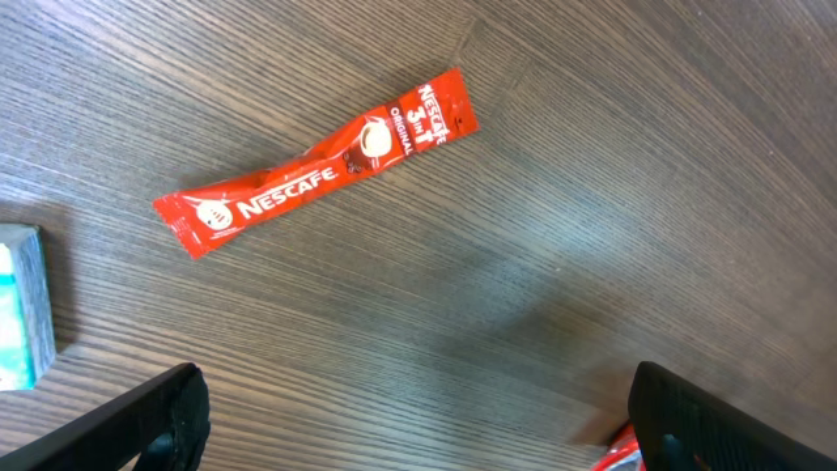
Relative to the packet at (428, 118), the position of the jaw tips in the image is lower.
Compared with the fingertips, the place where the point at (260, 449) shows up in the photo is lower.
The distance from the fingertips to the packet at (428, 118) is 14.4 cm.
